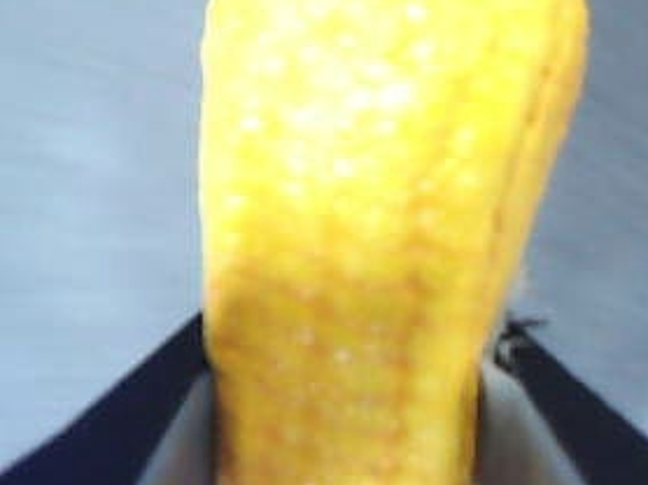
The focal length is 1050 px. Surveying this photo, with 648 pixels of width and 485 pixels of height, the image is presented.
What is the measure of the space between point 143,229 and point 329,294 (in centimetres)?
12.5

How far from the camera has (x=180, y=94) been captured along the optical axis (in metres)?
0.224

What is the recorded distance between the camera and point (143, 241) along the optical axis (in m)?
0.229

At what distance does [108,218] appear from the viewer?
22.9 centimetres

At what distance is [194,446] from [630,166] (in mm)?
132

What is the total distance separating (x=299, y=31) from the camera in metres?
0.104

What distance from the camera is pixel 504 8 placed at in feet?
0.333

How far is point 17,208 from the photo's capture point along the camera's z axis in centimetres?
23.1

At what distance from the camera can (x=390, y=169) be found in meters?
0.105

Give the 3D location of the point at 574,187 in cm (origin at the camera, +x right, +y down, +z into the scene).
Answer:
(5.2, -1.1, 21.7)

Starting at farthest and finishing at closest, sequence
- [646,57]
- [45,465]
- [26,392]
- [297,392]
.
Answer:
1. [26,392]
2. [646,57]
3. [297,392]
4. [45,465]

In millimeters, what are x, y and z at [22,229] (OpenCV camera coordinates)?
(-66, -3, 232)

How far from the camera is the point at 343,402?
114 millimetres

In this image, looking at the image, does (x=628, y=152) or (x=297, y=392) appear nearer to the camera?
(x=297, y=392)

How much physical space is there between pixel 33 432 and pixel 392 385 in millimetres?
144

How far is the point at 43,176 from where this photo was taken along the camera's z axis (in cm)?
23.0

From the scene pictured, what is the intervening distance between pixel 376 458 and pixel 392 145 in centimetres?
3.5

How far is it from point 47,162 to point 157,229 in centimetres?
2.8

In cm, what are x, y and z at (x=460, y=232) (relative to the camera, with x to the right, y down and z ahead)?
(1.4, -0.1, 10.8)

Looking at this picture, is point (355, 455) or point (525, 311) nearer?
point (355, 455)

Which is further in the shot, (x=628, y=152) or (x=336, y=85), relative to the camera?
(x=628, y=152)

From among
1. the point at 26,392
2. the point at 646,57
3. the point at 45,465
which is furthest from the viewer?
the point at 26,392
